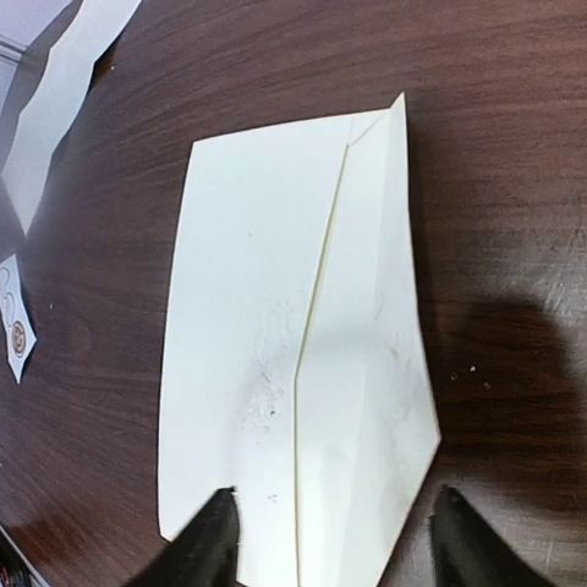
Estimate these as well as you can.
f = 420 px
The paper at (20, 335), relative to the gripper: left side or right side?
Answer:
Left
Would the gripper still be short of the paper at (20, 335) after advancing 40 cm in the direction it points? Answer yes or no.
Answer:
No
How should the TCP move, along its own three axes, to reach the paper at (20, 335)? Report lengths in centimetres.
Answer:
Left by 27.9 cm, then down by 7.0 cm, then forward by 19.5 cm
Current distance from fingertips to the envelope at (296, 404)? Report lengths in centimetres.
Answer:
7.1 cm
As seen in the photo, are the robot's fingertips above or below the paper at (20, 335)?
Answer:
Below
